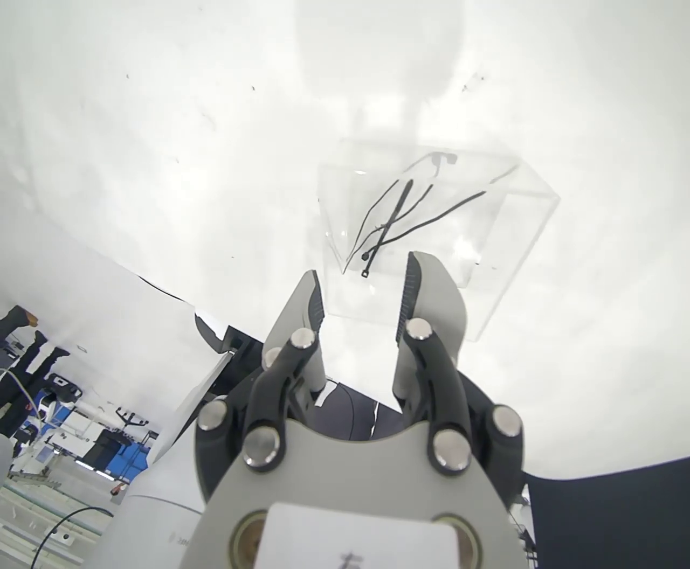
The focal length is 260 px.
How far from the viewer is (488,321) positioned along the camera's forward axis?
0.20m

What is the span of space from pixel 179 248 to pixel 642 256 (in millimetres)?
318

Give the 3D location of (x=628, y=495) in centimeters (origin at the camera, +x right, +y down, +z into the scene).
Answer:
(41.1, 34.1, 36.0)

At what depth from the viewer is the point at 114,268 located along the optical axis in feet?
4.84

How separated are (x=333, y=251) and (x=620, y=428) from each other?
0.35 metres

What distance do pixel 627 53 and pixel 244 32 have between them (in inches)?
6.17

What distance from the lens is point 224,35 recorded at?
0.11 meters

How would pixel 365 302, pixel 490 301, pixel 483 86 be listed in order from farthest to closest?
1. pixel 365 302
2. pixel 490 301
3. pixel 483 86

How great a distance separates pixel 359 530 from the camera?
4.8 centimetres

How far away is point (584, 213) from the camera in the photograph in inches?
5.17

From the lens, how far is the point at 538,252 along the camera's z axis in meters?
0.15

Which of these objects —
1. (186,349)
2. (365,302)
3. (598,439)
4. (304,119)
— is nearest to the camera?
(304,119)

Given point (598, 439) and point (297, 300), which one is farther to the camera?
point (598, 439)

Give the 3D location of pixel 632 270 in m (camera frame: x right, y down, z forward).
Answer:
(0.157, -0.003, 0.146)

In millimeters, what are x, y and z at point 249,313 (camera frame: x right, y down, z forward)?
(-109, 38, 252)

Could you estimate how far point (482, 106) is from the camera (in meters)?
0.11

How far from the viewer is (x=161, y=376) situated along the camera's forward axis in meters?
2.51

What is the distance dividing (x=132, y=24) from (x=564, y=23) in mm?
194

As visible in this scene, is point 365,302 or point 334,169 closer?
point 334,169

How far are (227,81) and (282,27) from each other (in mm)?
38

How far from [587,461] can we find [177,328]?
216.8cm

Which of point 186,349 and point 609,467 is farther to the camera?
point 186,349

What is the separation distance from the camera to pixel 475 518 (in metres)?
0.05
